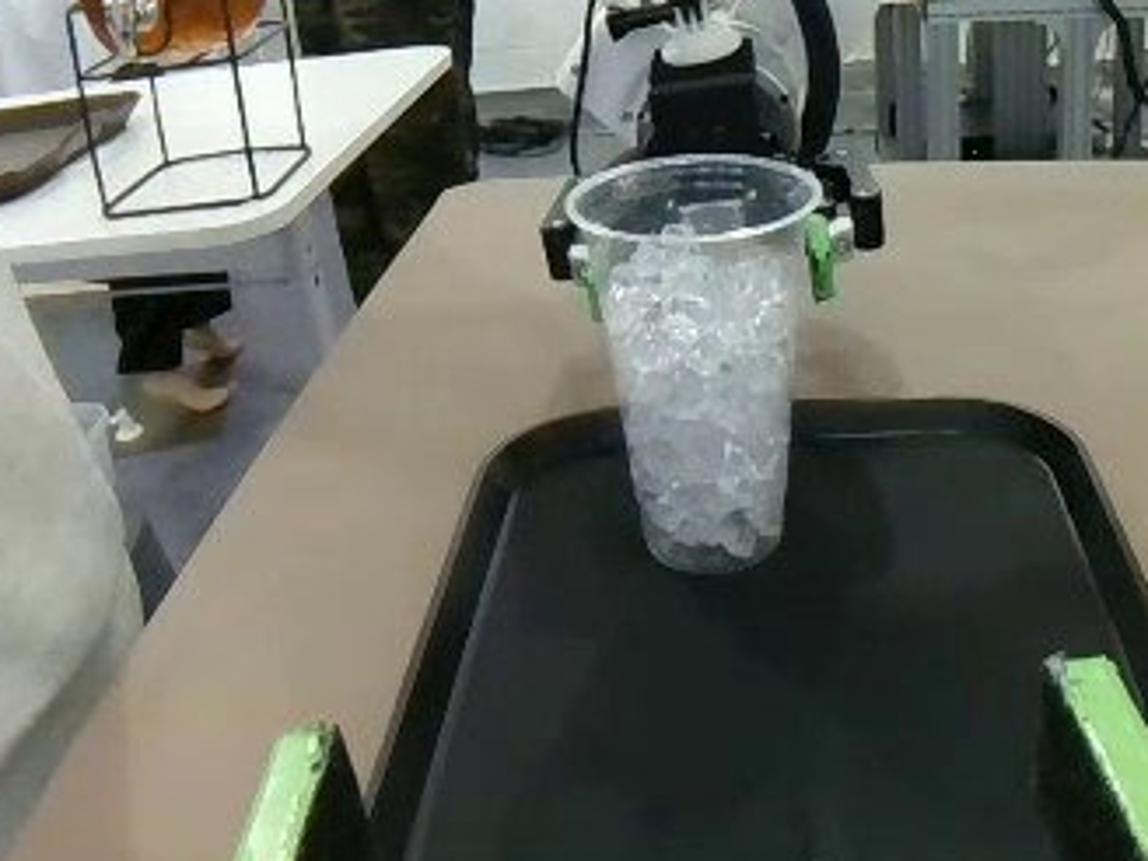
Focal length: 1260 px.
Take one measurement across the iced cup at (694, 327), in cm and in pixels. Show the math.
Actual span ≈ 16.3 cm
Edges: (694, 159), (694, 572)
Span in the image = 572 − 159 = 413 px
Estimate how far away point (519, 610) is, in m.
0.48
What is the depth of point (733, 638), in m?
0.46
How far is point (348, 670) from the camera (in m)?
0.45
